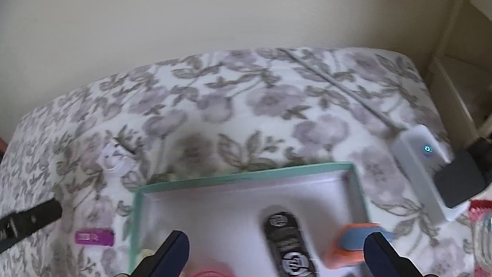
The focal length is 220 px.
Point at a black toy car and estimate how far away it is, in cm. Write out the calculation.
Pixel: (290, 251)
Edges: (271, 257), (305, 244)
Apparent span = sqrt((305 - 271)^2 + (257 - 244)^2) = 36 px
Actual span ≈ 3.1 cm
Depth = focal length * actual span / apparent span = 220 * 3.1 / 36 = 18.9 cm
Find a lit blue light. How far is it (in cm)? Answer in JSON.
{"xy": [428, 149], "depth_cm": 20.6}
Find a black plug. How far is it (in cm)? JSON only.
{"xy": [463, 180], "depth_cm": 14.6}
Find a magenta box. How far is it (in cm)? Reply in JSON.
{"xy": [95, 237], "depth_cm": 20.3}
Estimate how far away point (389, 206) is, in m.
0.213
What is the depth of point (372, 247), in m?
0.097
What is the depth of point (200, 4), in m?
0.283
